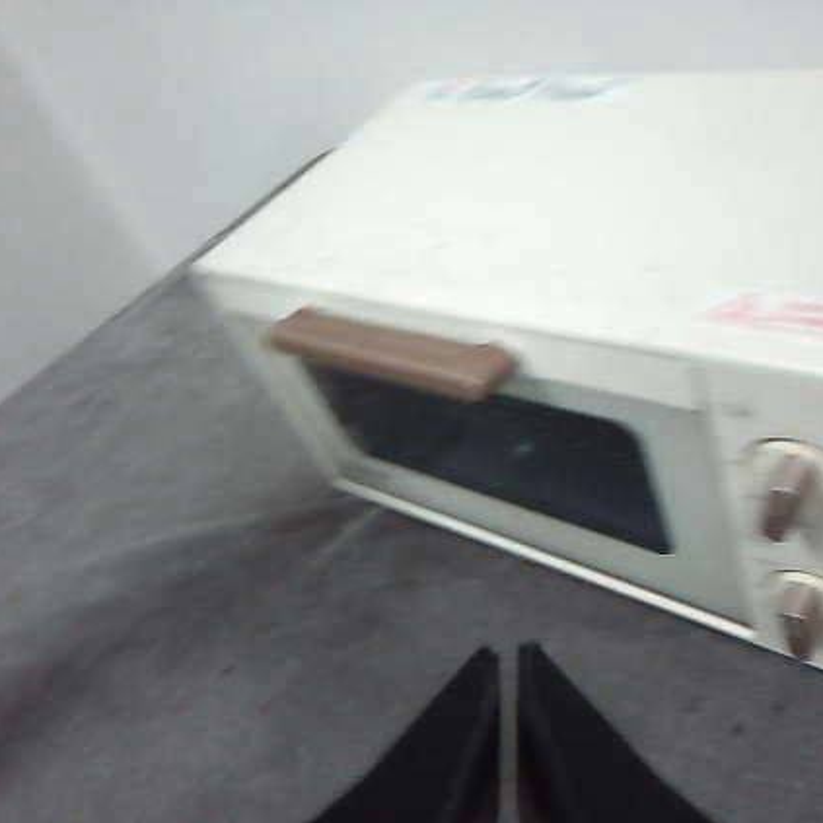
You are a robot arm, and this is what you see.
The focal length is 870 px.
1. would 30 cm of forward travel leave the gripper short of the oven @ 685,331
Options: No | Yes
No
2. Q: lateral offset of the oven @ 685,331 from the end effector's fingertips.
Options: right: 6.3 cm | left: 6.3 cm
right: 6.3 cm
3. What is the vertical displacement of the oven @ 685,331 from the gripper axis in the gripper's frame?
Up: 0.5 cm
